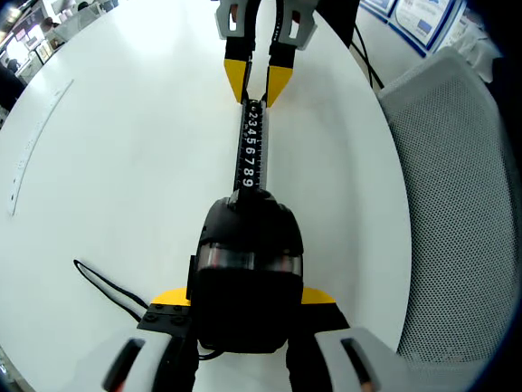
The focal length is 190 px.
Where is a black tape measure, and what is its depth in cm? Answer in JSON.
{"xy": [252, 149], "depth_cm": 15.6}
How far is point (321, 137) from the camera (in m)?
0.181
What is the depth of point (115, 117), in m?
0.171
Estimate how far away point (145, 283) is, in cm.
12.6
